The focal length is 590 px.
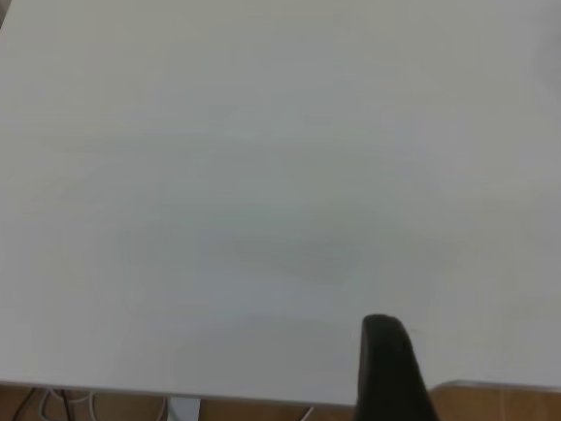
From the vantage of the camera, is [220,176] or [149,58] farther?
[149,58]

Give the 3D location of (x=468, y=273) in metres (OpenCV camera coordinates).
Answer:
(0.155, 0.052, 0.492)

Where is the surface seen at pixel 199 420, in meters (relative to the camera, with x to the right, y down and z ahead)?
(-0.198, 0.514, 1.450)

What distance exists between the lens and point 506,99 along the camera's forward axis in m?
0.573

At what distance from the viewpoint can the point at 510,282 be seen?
48.8 centimetres

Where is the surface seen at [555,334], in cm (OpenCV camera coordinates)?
(21.5, 9.7, 46.8)

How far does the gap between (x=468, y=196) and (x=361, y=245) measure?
107mm

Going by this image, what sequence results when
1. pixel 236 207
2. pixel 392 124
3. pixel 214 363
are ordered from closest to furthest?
1. pixel 214 363
2. pixel 236 207
3. pixel 392 124

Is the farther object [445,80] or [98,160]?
[445,80]

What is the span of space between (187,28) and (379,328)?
55.2cm

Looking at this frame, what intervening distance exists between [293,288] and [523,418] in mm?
1180

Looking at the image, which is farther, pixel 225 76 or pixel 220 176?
pixel 225 76

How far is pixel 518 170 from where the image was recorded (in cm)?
53.7

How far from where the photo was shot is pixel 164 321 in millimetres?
472

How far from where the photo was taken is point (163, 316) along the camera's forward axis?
474mm

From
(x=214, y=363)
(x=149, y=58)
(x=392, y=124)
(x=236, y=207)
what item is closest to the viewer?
(x=214, y=363)

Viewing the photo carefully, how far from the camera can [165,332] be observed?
469 mm

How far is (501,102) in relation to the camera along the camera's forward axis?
0.571 meters

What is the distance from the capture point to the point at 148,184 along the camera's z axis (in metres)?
0.530

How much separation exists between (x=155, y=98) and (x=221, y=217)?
0.477 ft

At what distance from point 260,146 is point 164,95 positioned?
0.360 ft

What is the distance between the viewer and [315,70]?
0.589m

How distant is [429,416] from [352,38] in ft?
1.843
